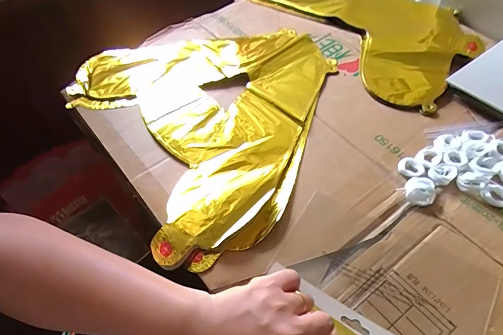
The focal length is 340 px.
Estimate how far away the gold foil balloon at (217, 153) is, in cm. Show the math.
Edge pixels: (64, 96), (319, 96)
Actual span ≈ 35.6 cm
Apparent span = 319 - 64 = 255 px
Distance from the camera = focal length · actual span / apparent span = 340 · 35.6 / 255 = 47.5 cm
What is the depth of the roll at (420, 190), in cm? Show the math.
Edge pixels: (404, 191), (437, 191)
Actual span ≈ 3.7 cm
Apparent span = 437 - 404 = 33 px
Distance from the camera = focal length · actual span / apparent span = 340 · 3.7 / 33 = 38.1 cm
